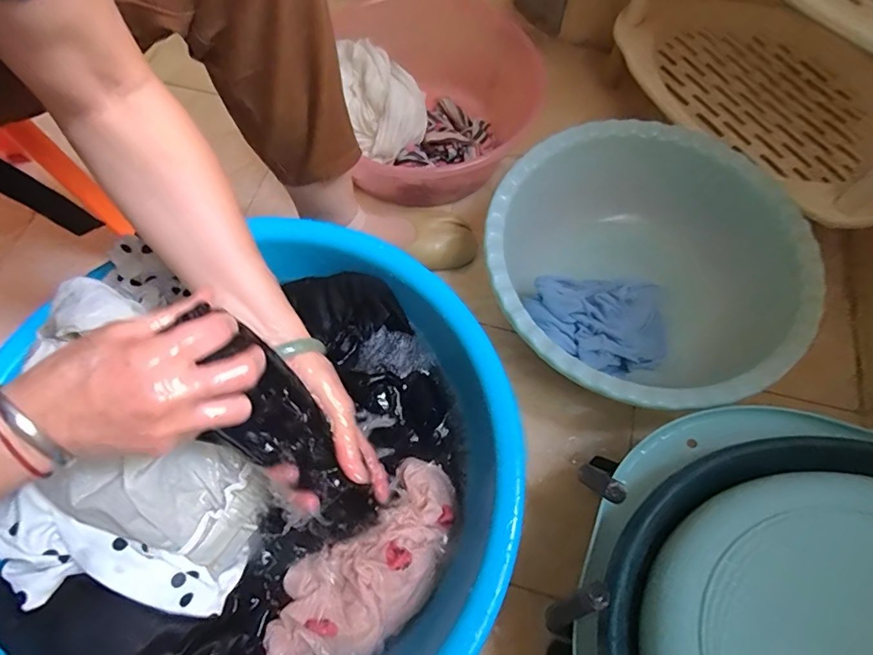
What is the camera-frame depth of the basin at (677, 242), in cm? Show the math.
Edge pixels: (485, 264), (824, 266)
True size parallel to the image plane ≈ 43.2 cm
Size in pixels = sqrt((824 - 485)^2 + (266 - 264)^2) = 339 px
Focal length ≈ 490 px
Distance from the camera = focal length * true size / size in pixels = 490 * 43.2 / 339 = 62.4 cm
